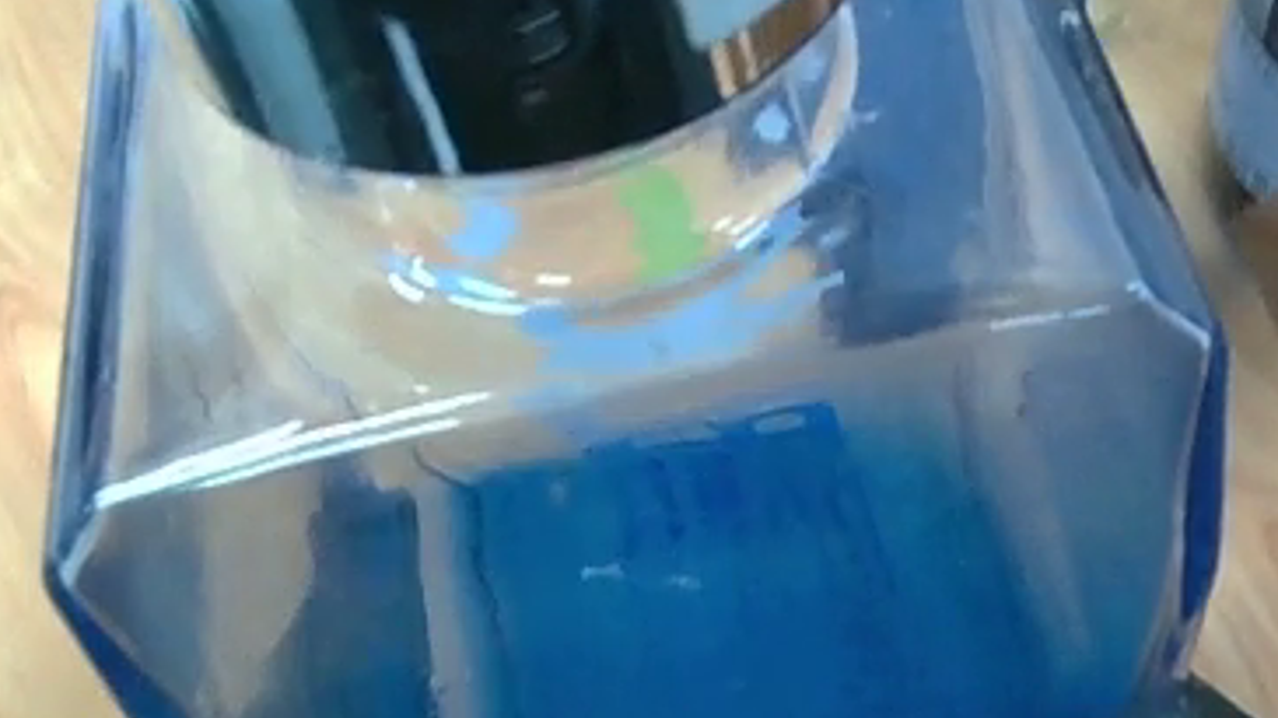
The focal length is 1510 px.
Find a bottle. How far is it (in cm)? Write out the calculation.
Pixel: (642, 443)
Edge pixels: (53, 474), (1222, 380)
Size in pixels = sqrt((1222 - 53)**2 + (474 - 380)**2) = 1173 px
Physical size ~ 5.8 cm
Distance from the camera = focal length * physical size / size in pixels = 1510 * 5.8 / 1173 = 7.5 cm
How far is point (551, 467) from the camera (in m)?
0.072
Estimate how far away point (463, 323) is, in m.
0.072
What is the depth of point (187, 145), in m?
0.081
